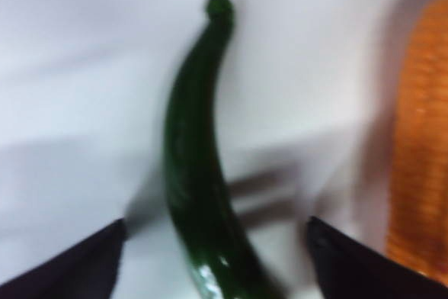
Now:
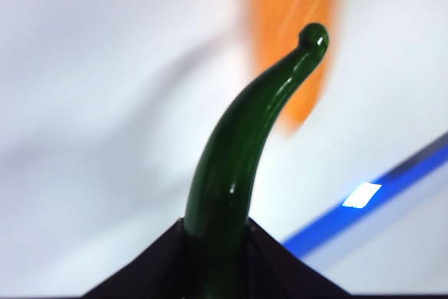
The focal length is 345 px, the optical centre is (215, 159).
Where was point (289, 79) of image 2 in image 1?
moved
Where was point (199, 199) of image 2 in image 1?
moved
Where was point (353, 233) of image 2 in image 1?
out of view
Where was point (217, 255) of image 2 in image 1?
moved
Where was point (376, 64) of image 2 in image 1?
out of view
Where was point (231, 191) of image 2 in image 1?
moved
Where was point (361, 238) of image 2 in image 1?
out of view
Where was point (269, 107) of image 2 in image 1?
moved
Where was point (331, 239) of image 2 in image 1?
out of view
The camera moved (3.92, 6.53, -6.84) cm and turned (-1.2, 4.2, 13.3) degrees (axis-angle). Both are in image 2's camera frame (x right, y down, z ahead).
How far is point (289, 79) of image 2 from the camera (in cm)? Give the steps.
Match in image 1: it moved, so can't triangulate
Estimated depth ~ 11.8 cm
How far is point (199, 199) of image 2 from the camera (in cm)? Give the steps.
Match in image 1: it moved, so can't triangulate
Estimated depth ~ 10.8 cm
